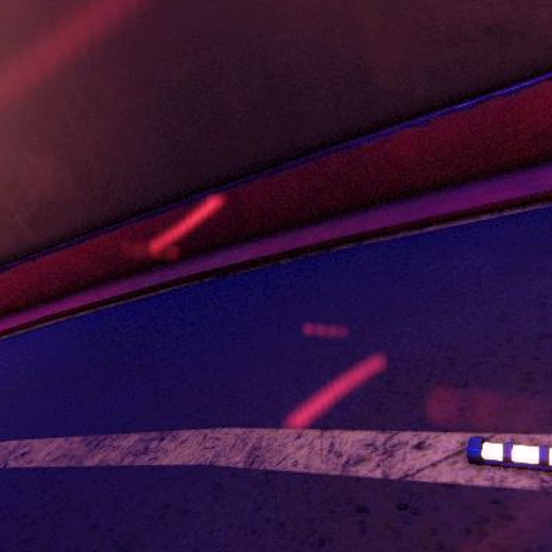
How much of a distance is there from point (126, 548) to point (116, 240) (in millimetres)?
9244

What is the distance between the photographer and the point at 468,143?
8.26 metres

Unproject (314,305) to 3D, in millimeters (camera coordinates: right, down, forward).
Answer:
(487, 407, 6125)

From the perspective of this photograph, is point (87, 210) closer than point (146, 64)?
No

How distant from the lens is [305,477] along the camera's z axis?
3295mm

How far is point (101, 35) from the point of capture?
10.2m

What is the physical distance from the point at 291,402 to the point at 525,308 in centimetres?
231

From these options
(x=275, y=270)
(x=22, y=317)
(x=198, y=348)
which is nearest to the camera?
(x=198, y=348)

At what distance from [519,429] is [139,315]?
22.6 feet

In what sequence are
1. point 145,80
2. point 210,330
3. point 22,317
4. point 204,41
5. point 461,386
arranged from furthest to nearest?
1. point 22,317
2. point 145,80
3. point 204,41
4. point 210,330
5. point 461,386

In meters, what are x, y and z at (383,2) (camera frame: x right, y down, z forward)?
(1.83, -4.72, 8.37)

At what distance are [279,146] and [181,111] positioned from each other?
7.88 ft

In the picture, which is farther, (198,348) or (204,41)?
(204,41)

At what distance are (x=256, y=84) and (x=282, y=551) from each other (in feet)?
29.3

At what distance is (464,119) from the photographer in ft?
26.7

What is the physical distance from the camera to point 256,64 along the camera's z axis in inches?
376

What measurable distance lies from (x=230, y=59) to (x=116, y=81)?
112 inches

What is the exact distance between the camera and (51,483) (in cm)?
433

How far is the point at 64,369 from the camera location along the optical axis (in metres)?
7.28

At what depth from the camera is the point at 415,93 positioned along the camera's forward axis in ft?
28.8

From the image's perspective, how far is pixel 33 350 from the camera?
8.95 meters

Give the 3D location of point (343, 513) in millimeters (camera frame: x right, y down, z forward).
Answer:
(419, 1516, 2898)

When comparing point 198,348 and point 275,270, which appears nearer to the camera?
point 198,348
